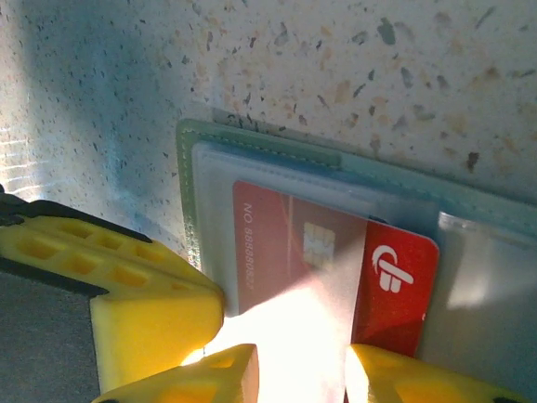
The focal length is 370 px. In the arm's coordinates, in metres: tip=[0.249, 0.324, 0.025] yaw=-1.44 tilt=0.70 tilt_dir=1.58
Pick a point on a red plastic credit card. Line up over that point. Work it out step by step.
Red plastic credit card: at (400, 279)
Spot straight below the gripper: (322, 345)
Gap right in the image ≈ 0.020 m
Gap up in the image ≈ 0.028 m
Image right, in the arm's axes = (cos(yaw), sin(yaw)) = (cos(-1.44), sin(-1.44)) = (0.130, -0.991)
Image up, in the arm's axes = (-sin(yaw), cos(yaw)) = (0.991, 0.130)
Move = gap right × image right + gap up × image up = 0.020 × (0.130, -0.991) + 0.028 × (0.991, 0.130) = (0.030, -0.016) m
New position = tip + move = (0.249, 0.324) + (0.030, -0.016) = (0.279, 0.308) m
Length of the move = √(0.030² + (-0.016)²) = 0.034 m
Lined up already (within 0.02 m)? 0.034 ≥ 0.02, so no
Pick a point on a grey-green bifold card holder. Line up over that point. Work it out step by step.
Grey-green bifold card holder: at (260, 144)
Spot straight below the gripper: (322, 345)
Gap right in the image ≈ -0.028 m
Gap up in the image ≈ 0.051 m
Image right, in the arm's axes = (cos(yaw), sin(yaw)) = (cos(-1.44), sin(-1.44)) = (0.130, -0.991)
Image up, in the arm's axes = (-sin(yaw), cos(yaw)) = (0.991, 0.130)
Move = gap right × image right + gap up × image up = -0.028 × (0.130, -0.991) + 0.051 × (0.991, 0.130) = (0.047, 0.034) m
New position = tip + move = (0.249, 0.324) + (0.047, 0.034) = (0.296, 0.358) m
Length of the move = √(0.047² + 0.034²) = 0.058 m
Lined up already (within 0.02 m)? 0.058 ≥ 0.02, so no
